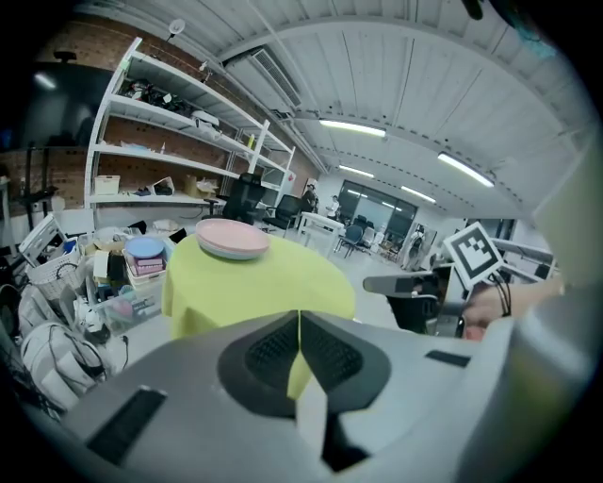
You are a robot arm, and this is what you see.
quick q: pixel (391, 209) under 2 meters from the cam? no
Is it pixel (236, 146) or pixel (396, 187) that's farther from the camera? pixel (396, 187)
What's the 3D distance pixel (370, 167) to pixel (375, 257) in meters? 3.08 meters
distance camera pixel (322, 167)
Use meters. 4.97 meters
